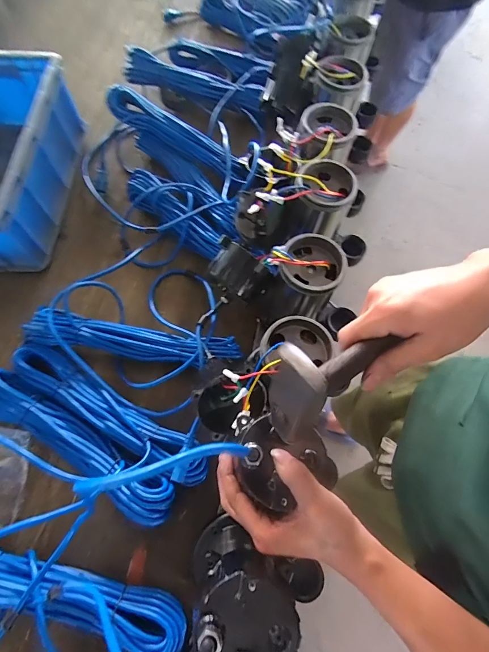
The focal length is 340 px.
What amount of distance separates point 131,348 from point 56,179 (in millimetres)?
391

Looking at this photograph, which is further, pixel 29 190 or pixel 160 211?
pixel 160 211

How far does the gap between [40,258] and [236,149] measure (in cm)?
51.7

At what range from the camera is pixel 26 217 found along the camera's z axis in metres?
0.58

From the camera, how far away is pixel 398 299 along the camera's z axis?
0.887 ft

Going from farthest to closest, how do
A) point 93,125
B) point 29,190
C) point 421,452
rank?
point 93,125
point 29,190
point 421,452

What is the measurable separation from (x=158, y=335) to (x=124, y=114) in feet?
1.60

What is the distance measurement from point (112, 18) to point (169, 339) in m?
1.04

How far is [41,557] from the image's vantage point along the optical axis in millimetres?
483

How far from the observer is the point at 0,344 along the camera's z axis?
59.9 centimetres

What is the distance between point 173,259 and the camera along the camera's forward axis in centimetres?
66.4

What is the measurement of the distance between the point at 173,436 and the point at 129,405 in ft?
0.29

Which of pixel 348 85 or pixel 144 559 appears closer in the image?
pixel 144 559

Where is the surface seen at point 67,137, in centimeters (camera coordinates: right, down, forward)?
(-36.1, -38.5, 70.4)

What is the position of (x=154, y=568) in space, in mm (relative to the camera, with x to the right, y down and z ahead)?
(-125, 338, 481)

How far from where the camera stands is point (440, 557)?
369 millimetres

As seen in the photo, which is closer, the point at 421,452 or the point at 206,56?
the point at 421,452

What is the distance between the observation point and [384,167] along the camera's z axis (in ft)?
6.37

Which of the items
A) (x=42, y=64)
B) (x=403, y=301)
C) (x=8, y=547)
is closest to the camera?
(x=403, y=301)

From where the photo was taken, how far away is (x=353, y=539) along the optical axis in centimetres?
30.1

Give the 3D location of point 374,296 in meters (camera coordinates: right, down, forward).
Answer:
(0.110, -0.025, 0.290)

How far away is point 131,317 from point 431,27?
1.48 metres

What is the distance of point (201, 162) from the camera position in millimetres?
709
